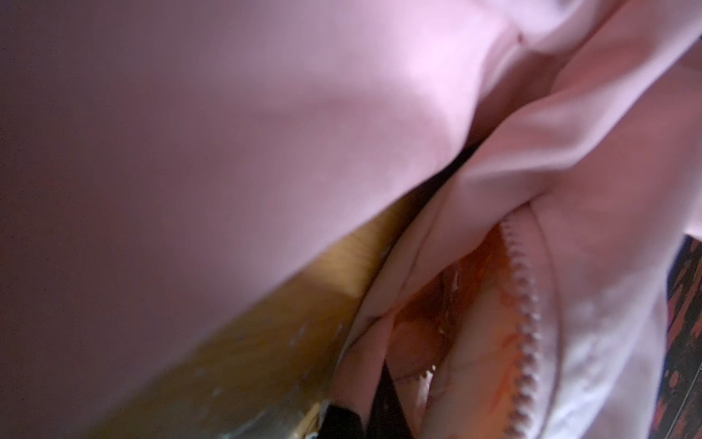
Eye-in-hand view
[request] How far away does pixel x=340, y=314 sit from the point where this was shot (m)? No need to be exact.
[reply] Roughly 0.07 m from the viewpoint.
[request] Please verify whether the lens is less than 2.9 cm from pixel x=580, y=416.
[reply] Nope
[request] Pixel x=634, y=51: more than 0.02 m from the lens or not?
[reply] Yep
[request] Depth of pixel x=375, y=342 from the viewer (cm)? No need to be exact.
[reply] Roughly 8 cm.
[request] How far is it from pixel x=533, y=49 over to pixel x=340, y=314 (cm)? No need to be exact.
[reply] Approximately 8 cm.
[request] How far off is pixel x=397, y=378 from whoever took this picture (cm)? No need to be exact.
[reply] 9 cm.
